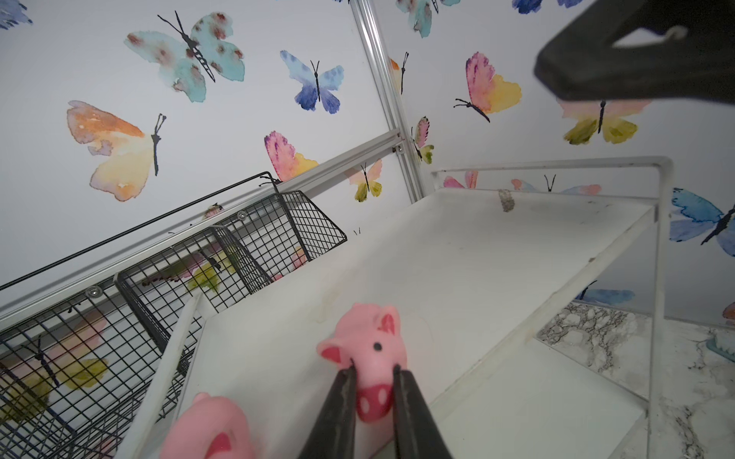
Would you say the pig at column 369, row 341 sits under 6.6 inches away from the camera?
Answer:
Yes
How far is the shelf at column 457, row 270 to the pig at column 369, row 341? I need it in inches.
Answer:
3.6
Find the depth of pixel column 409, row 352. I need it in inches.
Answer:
4.9
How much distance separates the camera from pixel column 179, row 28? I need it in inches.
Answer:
14.1
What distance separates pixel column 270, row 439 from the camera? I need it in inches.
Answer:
4.3
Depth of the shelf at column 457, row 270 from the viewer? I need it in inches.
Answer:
6.5
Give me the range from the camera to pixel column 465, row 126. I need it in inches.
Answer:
21.4
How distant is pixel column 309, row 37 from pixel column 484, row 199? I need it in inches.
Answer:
17.9
